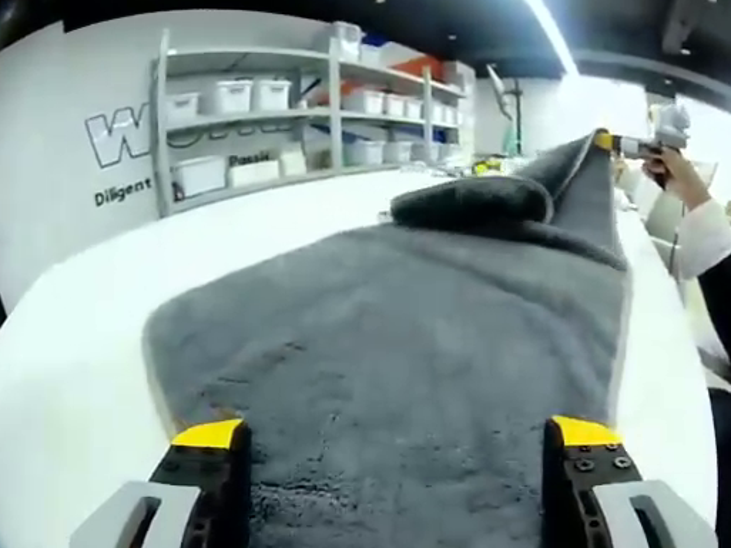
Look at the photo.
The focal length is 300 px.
Camera-to-point at <583, 116> range?
4058 mm.
Q: distance between the point at <423, 107> and the point at <480, 88>?
2882 mm.
Relative to the camera, is the point at <525, 303> nearer than the point at <423, 107>?
Yes.
The point at <553, 298> is further than the point at <415, 486> by how much?
109 mm.
The point at <480, 88> or the point at <436, 295>: which one is farther away from the camera?
The point at <480, 88>.
